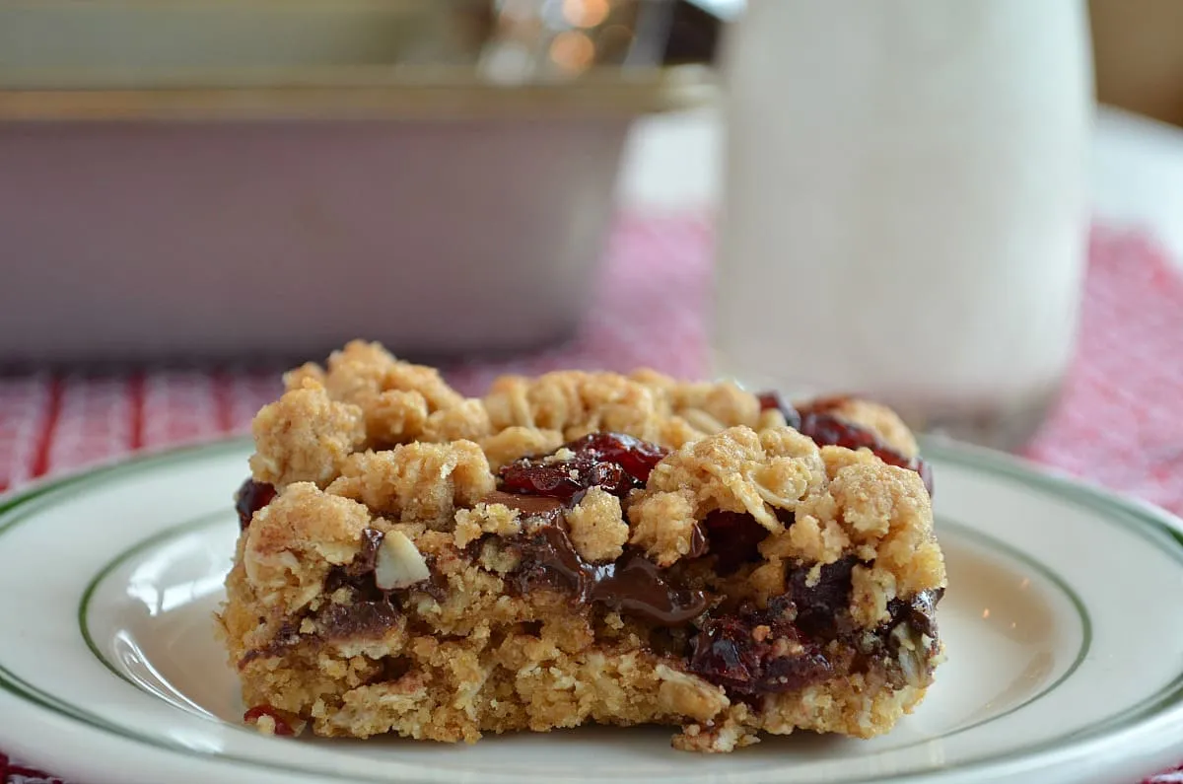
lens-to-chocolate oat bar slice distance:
8 inches.
